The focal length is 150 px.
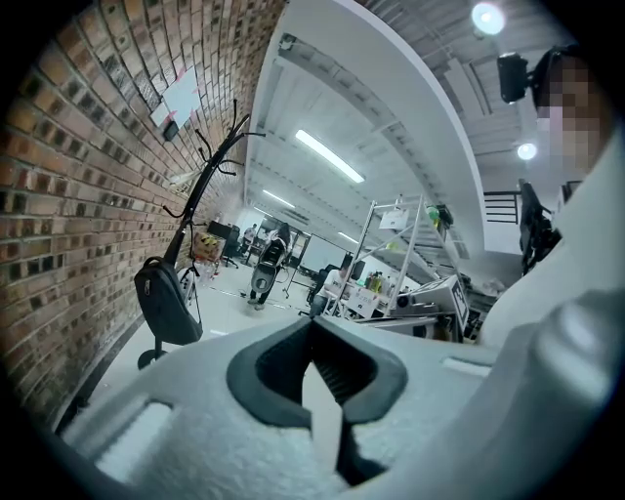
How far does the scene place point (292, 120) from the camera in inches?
72.93

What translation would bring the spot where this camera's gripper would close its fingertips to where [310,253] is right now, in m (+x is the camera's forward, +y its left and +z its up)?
(3.554, 0.056, -0.083)

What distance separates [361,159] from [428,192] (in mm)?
1193

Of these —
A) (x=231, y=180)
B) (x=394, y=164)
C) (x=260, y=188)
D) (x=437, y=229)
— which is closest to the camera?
(x=437, y=229)

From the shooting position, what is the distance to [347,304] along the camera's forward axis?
1.367m

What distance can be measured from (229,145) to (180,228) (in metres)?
0.514

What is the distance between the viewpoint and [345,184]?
3.010 meters

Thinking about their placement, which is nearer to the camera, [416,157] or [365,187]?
[416,157]

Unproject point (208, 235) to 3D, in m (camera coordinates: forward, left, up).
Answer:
(1.858, 1.479, 0.174)

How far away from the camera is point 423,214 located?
3.826 ft

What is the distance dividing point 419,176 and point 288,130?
86.71 inches

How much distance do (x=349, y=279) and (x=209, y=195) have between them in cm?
203.9

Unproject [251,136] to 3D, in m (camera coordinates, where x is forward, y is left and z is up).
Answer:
(1.960, 0.981, 1.817)

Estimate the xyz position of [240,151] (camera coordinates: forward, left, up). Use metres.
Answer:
(2.004, 1.151, 1.557)

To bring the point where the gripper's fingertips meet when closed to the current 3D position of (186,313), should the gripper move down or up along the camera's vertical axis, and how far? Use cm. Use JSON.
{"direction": "down", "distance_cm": 24.4}

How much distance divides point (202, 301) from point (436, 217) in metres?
3.140

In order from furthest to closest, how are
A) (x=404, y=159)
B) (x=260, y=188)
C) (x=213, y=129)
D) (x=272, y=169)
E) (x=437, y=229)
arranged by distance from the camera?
(x=260, y=188), (x=272, y=169), (x=404, y=159), (x=437, y=229), (x=213, y=129)

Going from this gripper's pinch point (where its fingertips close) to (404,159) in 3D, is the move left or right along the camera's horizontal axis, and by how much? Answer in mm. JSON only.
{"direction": "right", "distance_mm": 1205}

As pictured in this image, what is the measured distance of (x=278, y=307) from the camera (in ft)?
9.412

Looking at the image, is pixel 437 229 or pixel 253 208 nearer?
pixel 437 229

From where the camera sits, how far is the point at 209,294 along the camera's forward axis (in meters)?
1.963

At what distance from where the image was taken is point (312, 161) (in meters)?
2.658

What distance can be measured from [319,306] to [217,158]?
7.025 ft

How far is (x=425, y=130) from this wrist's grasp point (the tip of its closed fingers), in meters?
1.719

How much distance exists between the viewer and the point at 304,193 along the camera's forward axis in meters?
4.068

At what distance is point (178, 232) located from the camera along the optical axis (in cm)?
60.2

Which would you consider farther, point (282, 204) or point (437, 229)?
point (282, 204)
